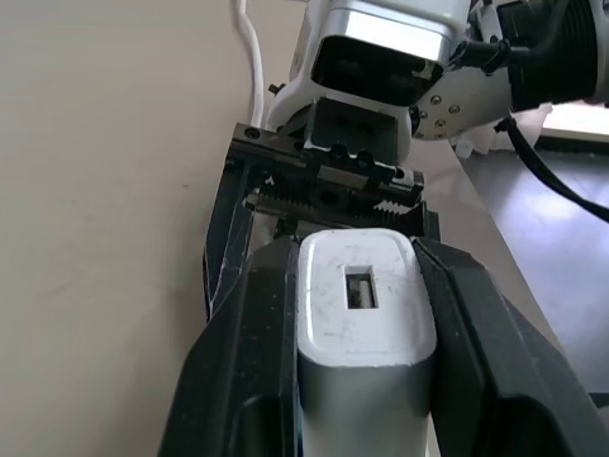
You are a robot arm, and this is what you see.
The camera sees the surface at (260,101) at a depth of 352 millimeters.
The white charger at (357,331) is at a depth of 78 millimeters.
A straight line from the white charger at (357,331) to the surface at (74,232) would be 185 millimeters long.
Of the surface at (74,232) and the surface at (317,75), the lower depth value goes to the surface at (317,75).
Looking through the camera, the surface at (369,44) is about 148 millimeters away.
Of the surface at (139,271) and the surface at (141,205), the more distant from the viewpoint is the surface at (141,205).
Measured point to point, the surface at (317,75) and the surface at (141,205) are 117 millimeters apart.
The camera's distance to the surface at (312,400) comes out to 78 millimeters.
